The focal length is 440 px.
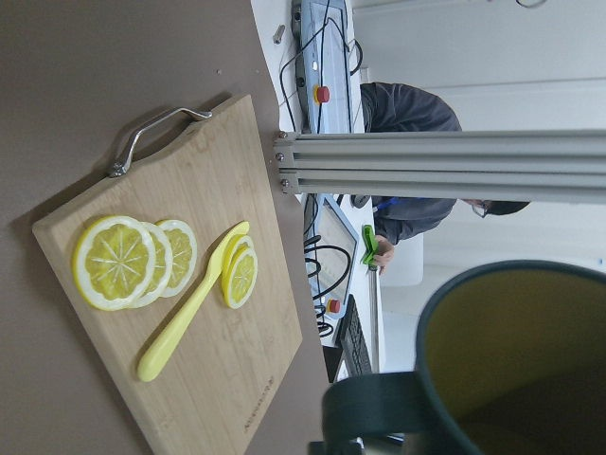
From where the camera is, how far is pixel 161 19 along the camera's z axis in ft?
1.069

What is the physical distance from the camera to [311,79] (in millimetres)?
777

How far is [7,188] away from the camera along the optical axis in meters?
0.230

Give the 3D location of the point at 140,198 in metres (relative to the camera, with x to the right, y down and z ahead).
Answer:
(-0.109, -0.021, 0.295)

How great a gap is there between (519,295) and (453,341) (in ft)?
0.090

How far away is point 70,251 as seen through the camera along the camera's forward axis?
0.811ft

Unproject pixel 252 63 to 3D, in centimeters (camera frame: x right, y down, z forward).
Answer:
(-5.2, -16.9, 44.5)

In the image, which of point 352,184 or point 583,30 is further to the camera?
point 583,30

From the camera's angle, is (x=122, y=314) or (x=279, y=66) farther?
(x=279, y=66)

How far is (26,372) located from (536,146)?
1.391ft

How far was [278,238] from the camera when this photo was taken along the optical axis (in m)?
0.494

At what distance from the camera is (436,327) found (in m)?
0.148

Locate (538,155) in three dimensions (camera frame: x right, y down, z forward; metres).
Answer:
(0.212, -0.067, 0.398)

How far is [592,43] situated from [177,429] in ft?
7.675

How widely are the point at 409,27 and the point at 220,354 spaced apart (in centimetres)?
219.9

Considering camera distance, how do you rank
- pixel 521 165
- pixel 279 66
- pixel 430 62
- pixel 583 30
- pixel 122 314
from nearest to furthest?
pixel 122 314, pixel 521 165, pixel 279 66, pixel 583 30, pixel 430 62

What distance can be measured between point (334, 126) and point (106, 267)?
694 mm

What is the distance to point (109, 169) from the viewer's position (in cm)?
28.9

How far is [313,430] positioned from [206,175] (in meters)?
0.494

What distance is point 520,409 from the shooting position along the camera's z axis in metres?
0.172

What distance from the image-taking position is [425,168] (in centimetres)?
43.7

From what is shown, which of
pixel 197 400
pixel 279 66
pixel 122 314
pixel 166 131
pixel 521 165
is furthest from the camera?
pixel 279 66

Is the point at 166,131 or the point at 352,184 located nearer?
the point at 166,131
